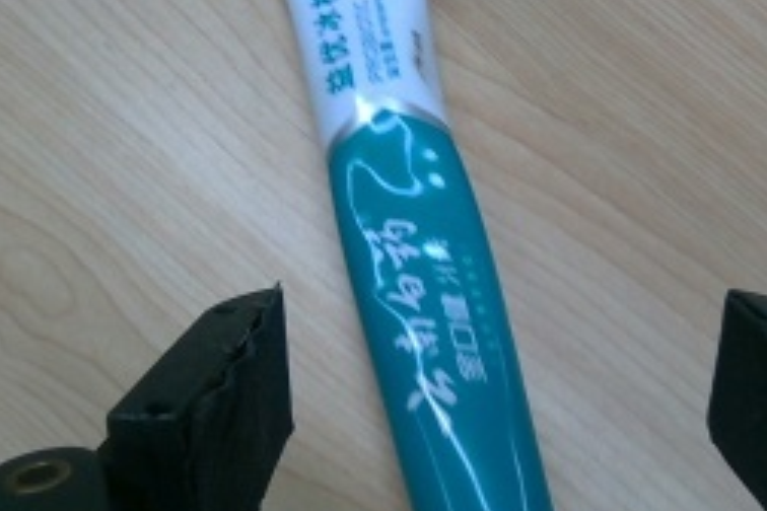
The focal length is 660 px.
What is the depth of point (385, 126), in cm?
16.6
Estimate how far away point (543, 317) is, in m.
0.18
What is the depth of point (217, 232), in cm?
17.7
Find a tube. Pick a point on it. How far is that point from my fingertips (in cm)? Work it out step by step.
Where the fingertips would meet: pixel (495, 327), depth ≈ 11.2 cm
Tube: pixel (433, 302), depth ≈ 15.3 cm
Ahead = object depth − fingertip depth = 15.3 − 11.2 = 4.1 cm
Right of the fingertips ≈ -1.1 cm
Down from the fingertips ≈ -0.3 cm
Total distance = √(ahead² + right² + down²) = √(4.1² + (-1.1)² + (-0.3)²) = 4.3 cm
